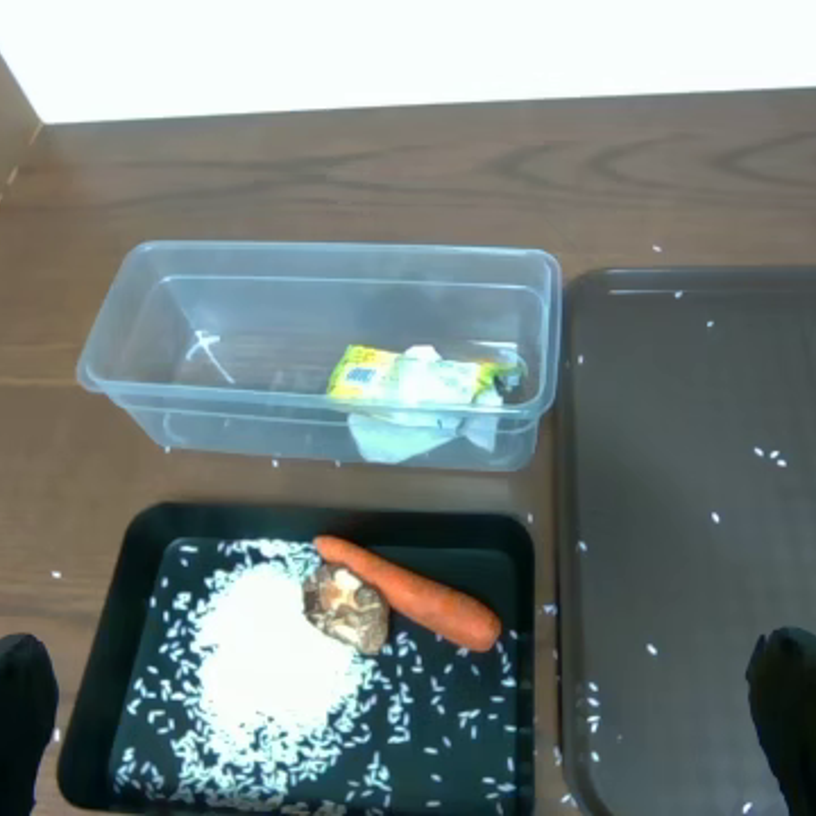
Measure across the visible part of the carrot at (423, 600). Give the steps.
Actual size ≈ 13.0 cm
Opposite edges: (318, 548), (497, 637)
Size in pixels = sqrt((497 - 318)^2 + (637 - 548)^2) = 200 px
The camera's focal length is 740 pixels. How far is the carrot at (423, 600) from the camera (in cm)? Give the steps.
Depth = focal length * actual size / size in pixels = 740 * 13.0 / 200 = 48.1 cm
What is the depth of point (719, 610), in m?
0.45
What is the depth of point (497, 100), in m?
0.75
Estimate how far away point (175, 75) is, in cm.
76.4
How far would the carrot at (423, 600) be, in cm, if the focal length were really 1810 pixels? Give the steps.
Depth = focal length * actual size / size in pixels = 1810 * 13.0 / 200 = 117.7 cm
